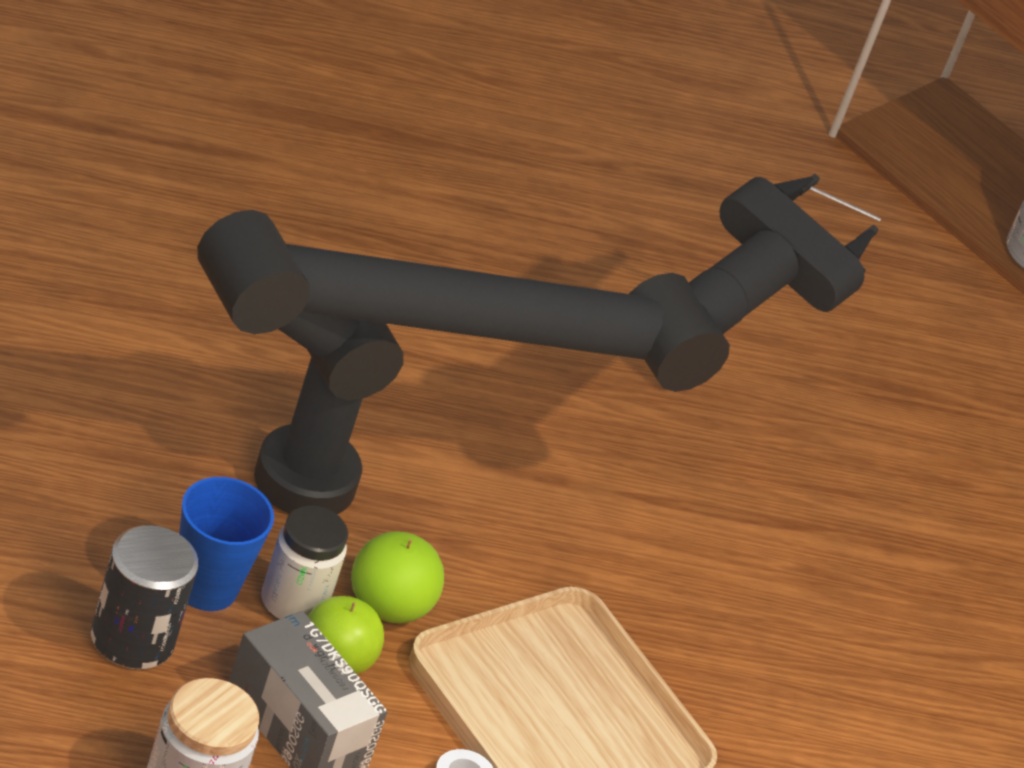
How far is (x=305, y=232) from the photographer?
3883mm

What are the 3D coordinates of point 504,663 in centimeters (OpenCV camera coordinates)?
(-0.7, 24.9, 352.6)

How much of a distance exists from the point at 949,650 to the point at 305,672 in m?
0.668

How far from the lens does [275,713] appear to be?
337.1 centimetres

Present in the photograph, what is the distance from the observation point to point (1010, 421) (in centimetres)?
394.7

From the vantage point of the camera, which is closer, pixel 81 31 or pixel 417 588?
pixel 417 588

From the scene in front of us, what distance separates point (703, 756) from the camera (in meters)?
3.502

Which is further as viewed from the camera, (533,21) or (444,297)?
(533,21)

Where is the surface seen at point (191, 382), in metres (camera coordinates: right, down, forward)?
(-0.298, -0.001, 3.689)

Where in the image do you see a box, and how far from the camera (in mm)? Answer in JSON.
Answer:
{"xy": [307, 696], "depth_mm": 3340}

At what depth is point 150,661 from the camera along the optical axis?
11.176ft

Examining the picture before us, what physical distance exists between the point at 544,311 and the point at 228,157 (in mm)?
589

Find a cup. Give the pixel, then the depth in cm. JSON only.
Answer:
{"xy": [223, 537], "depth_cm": 350.2}

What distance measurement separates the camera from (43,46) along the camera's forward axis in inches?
156.97

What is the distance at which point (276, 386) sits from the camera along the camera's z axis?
371.4 centimetres

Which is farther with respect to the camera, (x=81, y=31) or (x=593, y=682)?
(x=81, y=31)

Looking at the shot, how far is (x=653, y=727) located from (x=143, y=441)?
53.6 cm

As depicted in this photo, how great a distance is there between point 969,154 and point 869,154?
0.119m

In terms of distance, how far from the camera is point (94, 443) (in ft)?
11.807
